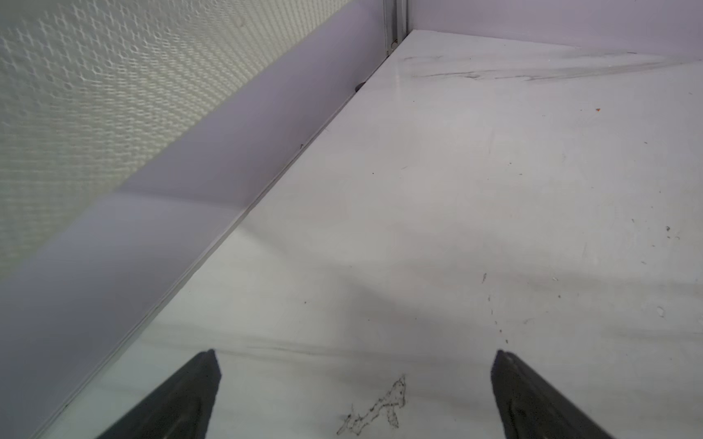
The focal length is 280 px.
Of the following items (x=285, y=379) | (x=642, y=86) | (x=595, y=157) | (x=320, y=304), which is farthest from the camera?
(x=642, y=86)

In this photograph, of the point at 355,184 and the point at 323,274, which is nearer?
the point at 323,274

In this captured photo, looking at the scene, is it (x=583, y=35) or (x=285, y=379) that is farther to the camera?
(x=583, y=35)

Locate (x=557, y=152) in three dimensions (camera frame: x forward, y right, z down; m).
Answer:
(0.245, 0.188, -0.057)

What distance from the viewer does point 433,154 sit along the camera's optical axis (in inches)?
10.67

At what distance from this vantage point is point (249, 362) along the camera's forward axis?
19.4 centimetres

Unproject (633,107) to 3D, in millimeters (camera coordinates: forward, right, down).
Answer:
(259, 274, -102)

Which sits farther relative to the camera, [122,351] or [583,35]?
[583,35]

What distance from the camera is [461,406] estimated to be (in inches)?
6.26

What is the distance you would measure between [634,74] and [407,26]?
29.5cm

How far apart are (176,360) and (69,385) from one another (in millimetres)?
95

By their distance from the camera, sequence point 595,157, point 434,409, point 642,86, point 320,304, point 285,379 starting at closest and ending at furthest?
point 434,409 < point 285,379 < point 320,304 < point 595,157 < point 642,86

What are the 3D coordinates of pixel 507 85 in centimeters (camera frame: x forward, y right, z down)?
(31.2, 18.1, -14.6)

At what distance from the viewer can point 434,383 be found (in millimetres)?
168

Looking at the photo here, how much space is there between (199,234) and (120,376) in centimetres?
11.5

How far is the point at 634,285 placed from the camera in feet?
0.58

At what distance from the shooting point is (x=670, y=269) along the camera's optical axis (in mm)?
177

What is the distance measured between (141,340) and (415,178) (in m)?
0.26

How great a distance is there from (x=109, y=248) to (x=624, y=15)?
547 millimetres

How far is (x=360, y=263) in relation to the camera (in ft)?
0.72

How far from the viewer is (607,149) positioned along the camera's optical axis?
9.34 inches

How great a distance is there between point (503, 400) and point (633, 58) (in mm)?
412

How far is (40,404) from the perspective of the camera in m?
0.21
